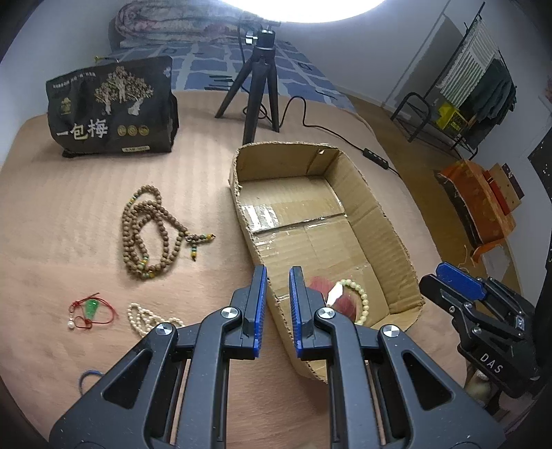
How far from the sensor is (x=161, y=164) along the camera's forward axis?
26.7 cm

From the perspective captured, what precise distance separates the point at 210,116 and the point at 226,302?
32.4cm

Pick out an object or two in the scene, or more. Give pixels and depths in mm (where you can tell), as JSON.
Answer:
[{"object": "long brown bead necklace", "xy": [148, 231]}, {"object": "white pearl strand", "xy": [145, 318]}, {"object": "green pendant", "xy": [90, 309]}, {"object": "tripod", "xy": [257, 86], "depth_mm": 254}, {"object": "open cardboard box", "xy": [386, 221], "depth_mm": 248}, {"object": "black snack bag", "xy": [114, 107], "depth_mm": 198}]

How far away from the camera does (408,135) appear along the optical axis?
1.528 m

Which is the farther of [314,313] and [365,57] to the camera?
[365,57]

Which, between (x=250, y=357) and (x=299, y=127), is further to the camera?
(x=299, y=127)

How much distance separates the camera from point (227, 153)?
12.38 inches

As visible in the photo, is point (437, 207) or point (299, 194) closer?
point (299, 194)

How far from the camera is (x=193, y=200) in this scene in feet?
0.828

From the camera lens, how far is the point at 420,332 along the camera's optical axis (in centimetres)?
24.1

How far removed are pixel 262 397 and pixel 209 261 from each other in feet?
0.516

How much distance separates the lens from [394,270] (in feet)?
0.783

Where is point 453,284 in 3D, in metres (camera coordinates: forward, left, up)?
(0.138, -0.162, -0.061)

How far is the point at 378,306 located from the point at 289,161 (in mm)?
230

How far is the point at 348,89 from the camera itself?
1.538 m

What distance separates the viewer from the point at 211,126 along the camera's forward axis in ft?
1.115

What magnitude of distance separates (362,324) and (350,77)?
6.074 feet

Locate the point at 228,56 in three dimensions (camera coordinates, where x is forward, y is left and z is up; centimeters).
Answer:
(61.2, 18.1, 60.6)
